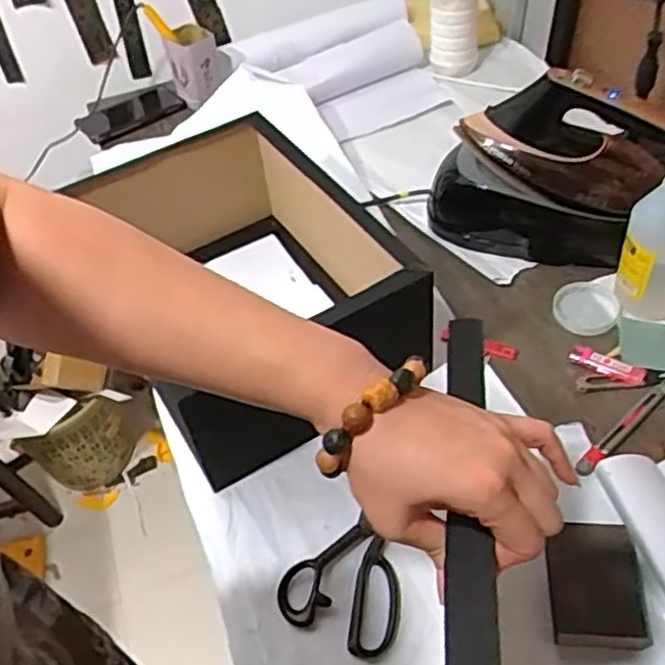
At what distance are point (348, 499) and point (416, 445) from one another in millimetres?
348

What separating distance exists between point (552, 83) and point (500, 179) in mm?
122

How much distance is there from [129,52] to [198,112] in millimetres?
210

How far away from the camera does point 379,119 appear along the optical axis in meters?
1.158

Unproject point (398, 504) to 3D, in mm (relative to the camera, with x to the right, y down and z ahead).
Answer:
(33, 87, 373)

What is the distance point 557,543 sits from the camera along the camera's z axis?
2.066 feet

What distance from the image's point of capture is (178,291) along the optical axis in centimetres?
38.3

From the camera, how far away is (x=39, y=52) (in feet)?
4.066

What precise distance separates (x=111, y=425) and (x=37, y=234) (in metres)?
1.219

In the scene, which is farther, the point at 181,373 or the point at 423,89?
the point at 423,89

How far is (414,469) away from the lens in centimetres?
36.6

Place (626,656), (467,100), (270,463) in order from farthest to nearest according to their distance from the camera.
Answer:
(467,100) > (270,463) > (626,656)

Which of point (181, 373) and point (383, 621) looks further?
point (383, 621)

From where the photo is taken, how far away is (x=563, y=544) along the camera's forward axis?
2.062 feet

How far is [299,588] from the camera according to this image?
2.124ft

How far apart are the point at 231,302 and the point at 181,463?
403 mm

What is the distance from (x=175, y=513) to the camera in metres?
1.596

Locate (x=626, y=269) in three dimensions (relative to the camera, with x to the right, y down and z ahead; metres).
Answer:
(0.318, -0.068, 0.793)

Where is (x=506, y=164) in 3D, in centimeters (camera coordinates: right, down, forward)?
(20.6, -19.9, 87.0)

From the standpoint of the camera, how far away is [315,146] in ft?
3.513

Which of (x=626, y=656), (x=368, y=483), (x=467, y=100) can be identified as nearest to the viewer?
(x=368, y=483)

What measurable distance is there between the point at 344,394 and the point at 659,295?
1.787 ft

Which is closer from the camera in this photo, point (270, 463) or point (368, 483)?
point (368, 483)
